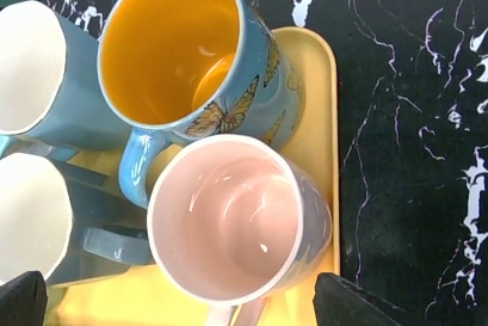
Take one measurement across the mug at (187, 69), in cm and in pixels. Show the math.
Physical size ~ 9.0 cm
Endpoints: (109, 105), (271, 33)
Apparent size = sqrt((271 - 109)**2 + (105 - 33)**2) = 177 px
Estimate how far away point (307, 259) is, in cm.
24.6
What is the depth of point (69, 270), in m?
0.268
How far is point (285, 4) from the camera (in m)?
0.325
